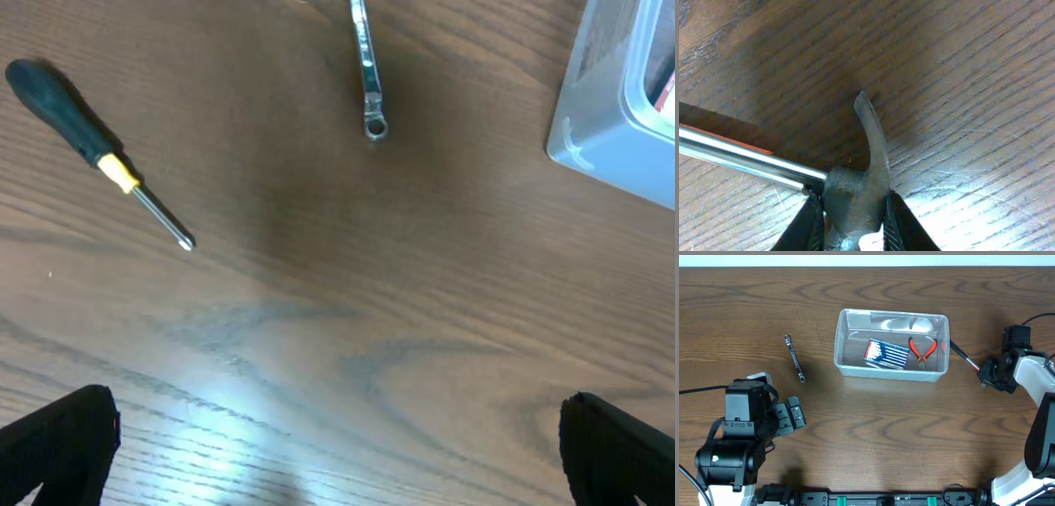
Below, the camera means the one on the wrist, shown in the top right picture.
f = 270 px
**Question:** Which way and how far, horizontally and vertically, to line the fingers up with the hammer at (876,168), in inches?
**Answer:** 0.4 inches right and 0.6 inches up

